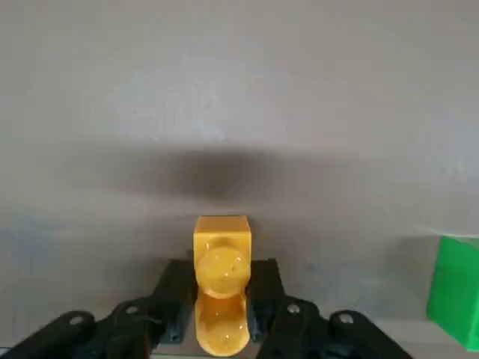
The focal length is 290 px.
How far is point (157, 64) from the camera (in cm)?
17.7
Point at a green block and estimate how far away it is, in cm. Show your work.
Location: (453, 306)
Opposite edges: (453, 238), (453, 336)
Span in the image = 336 − 238 = 98 px
True span ≈ 6.4 cm
Depth = focal length × true span / span in the image = 290 × 6.4 / 98 = 18.9 cm
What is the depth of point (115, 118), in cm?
17.9
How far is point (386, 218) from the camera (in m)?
0.201
